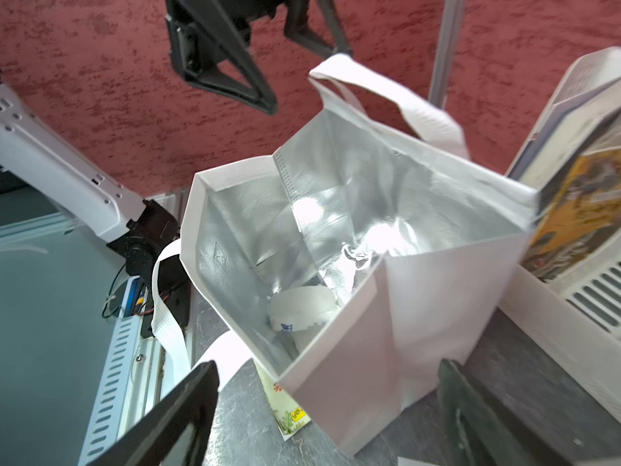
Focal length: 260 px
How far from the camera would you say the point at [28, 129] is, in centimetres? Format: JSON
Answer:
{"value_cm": 30.9}
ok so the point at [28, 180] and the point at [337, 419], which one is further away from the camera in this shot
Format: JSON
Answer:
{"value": "point at [28, 180]"}
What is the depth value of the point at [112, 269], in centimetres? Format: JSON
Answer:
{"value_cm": 54.9}
